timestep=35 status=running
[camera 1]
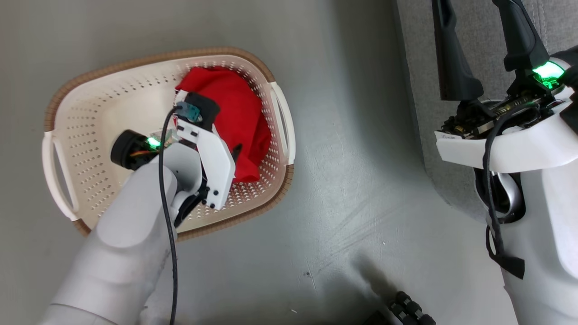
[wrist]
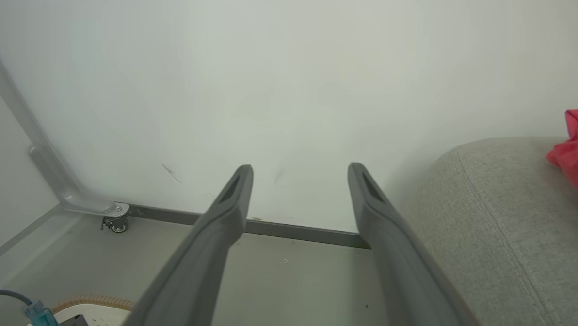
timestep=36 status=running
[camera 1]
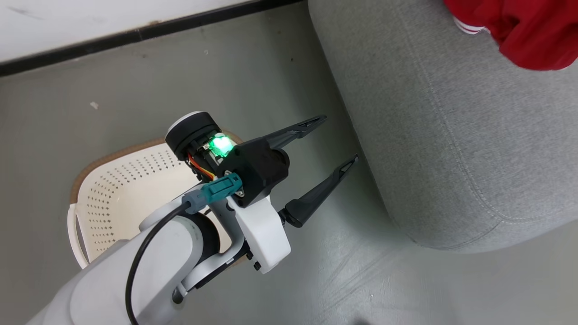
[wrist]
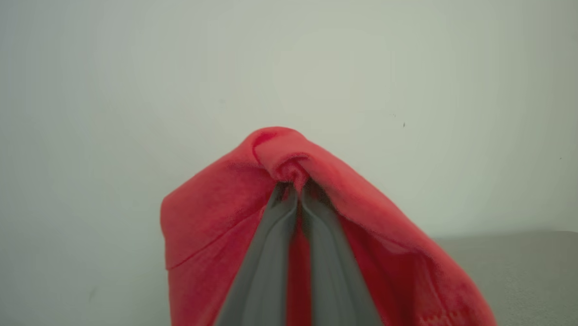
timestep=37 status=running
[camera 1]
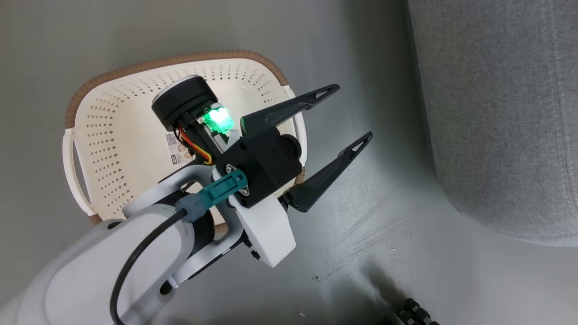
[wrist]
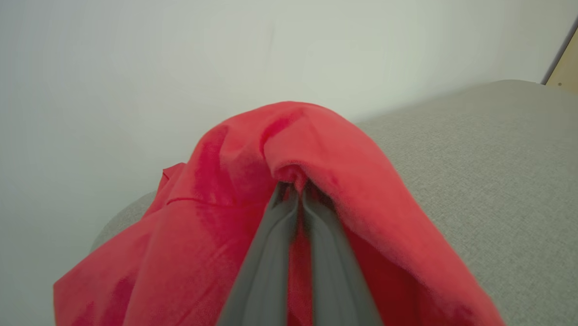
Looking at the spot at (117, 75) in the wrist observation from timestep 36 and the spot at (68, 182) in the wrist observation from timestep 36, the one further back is the spot at (68, 182) in the wrist observation from timestep 36.
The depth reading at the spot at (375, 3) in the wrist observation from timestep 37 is 13.7 inches.
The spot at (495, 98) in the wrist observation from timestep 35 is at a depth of 12.9 inches.
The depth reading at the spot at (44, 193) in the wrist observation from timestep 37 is 11.8 inches.
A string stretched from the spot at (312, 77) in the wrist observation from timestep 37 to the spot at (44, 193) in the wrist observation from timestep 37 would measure 16.0 inches.
